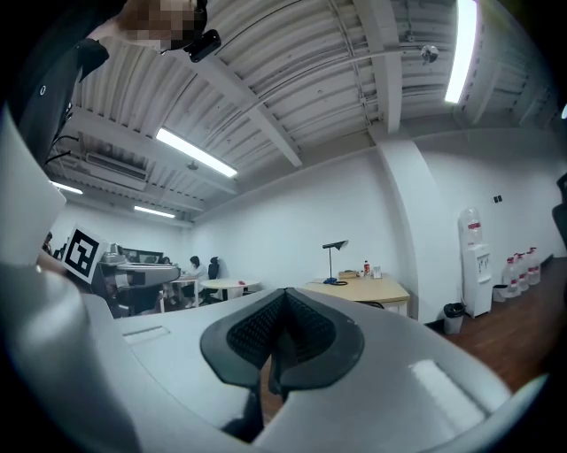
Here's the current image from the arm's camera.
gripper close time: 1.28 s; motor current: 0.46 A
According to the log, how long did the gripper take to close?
The gripper took 1.28 s to close.

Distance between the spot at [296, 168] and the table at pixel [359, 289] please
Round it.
7 feet

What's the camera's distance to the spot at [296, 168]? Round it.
8 feet

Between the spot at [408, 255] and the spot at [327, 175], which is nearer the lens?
The spot at [408, 255]

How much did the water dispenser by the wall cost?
Can't tell from the photo

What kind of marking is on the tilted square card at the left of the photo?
A black-and-white blocky square pattern

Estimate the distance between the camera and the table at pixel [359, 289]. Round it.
3 feet

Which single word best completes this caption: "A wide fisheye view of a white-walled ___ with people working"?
Workspace

